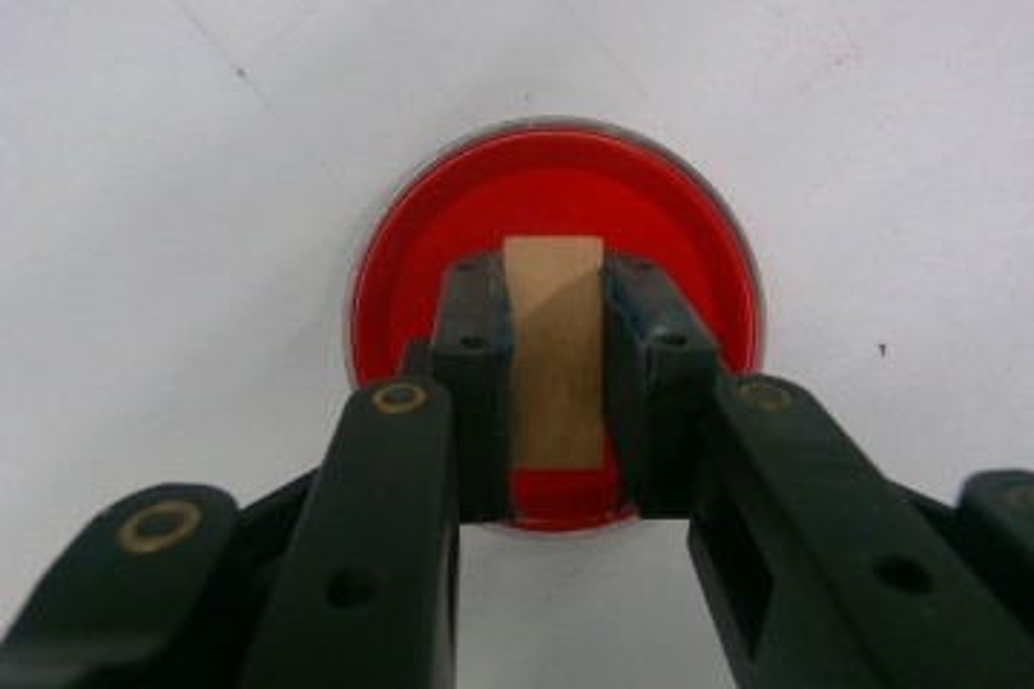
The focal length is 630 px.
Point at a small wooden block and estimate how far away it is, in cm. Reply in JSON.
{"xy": [555, 351], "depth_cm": 10.2}
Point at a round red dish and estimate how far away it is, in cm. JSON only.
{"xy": [412, 245], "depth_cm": 12.0}
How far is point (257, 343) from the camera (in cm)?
13.7
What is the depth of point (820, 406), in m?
0.07
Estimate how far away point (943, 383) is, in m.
0.13
